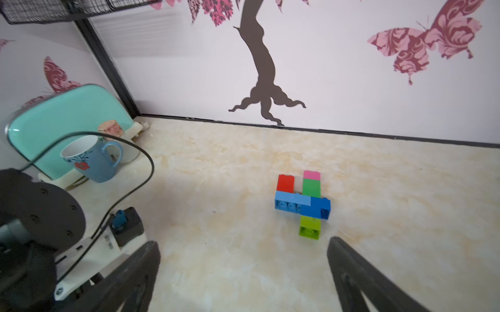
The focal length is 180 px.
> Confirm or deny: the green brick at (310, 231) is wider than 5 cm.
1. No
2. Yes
1
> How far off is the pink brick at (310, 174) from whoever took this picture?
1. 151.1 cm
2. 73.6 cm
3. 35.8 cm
3
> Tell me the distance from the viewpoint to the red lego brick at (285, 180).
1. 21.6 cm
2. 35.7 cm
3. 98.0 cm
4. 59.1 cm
2
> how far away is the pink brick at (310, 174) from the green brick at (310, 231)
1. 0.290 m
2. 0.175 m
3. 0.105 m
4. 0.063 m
3
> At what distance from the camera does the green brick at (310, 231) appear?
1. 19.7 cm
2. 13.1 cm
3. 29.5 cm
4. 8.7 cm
3
